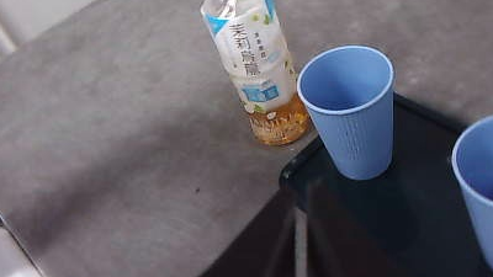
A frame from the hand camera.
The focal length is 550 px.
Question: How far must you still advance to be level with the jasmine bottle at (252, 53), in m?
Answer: The along-axis distance from the fingertips to the jasmine bottle at (252, 53) works out to 0.368m.

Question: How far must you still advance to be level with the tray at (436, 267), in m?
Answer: The along-axis distance from the fingertips to the tray at (436, 267) works out to 0.249m.

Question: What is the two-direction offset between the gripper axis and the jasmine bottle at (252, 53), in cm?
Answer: The sideways and vertical offset from the gripper's axis to the jasmine bottle at (252, 53) is 4.2cm to the left and 9.5cm down.

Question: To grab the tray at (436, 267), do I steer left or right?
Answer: In this image, the tray at (436, 267) sits on the gripper's right.

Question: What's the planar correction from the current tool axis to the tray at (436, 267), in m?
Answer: To line the gripper up with the tray at (436, 267) in its own frame, it should move 0.109m to the right and 0.233m down.

